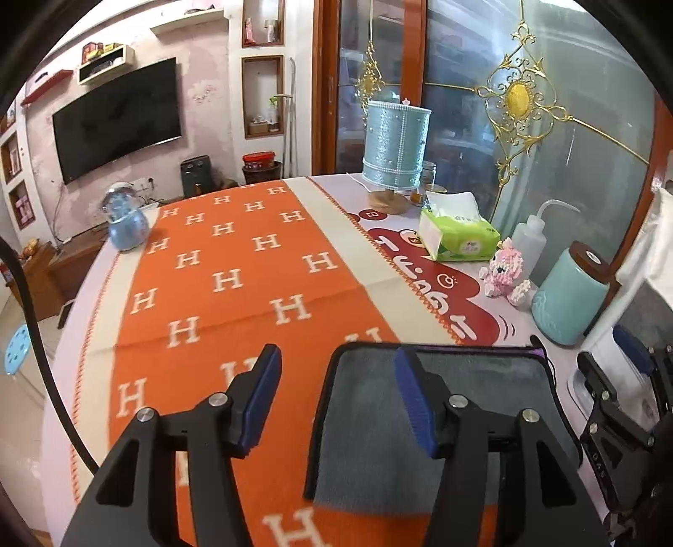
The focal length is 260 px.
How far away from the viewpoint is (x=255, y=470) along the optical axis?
7.14 inches

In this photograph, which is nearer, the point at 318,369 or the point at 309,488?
the point at 309,488

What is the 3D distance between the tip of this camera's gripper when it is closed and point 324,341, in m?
0.170

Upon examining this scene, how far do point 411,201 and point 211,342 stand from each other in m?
0.552

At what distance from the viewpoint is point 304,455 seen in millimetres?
197

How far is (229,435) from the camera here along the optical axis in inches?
2.54

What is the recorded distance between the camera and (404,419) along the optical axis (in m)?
0.214

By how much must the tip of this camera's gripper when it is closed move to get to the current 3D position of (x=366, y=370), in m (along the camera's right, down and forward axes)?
(0.032, 0.053, 0.125)

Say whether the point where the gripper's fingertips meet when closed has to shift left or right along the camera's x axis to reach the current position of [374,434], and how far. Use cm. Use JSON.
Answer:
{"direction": "right", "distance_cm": 3.5}

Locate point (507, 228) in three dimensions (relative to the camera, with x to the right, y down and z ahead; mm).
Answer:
(387, -126, 478)

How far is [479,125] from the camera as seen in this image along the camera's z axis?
1.443 ft

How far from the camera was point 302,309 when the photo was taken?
0.335 metres

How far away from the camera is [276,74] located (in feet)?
4.446

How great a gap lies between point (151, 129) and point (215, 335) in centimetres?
183.3

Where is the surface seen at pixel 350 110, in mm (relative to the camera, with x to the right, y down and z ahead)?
(77, -862, 1067)

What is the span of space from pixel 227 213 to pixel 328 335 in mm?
410

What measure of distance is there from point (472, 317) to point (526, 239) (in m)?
0.168

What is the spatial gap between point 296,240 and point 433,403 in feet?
1.363

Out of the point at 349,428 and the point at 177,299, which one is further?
the point at 177,299

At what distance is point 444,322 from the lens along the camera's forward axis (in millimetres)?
322

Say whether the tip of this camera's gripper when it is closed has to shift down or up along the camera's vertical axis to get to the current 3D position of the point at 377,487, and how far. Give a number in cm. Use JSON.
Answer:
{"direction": "down", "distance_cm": 12.5}

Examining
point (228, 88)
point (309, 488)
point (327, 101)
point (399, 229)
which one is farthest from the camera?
point (228, 88)

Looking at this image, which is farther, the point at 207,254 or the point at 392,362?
the point at 207,254

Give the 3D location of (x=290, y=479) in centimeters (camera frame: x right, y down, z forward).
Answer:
(-3.9, 17.1, 17.7)

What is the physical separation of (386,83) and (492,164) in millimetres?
547

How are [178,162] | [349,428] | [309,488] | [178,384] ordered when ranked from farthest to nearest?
[178,162]
[178,384]
[349,428]
[309,488]

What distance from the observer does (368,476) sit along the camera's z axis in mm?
165
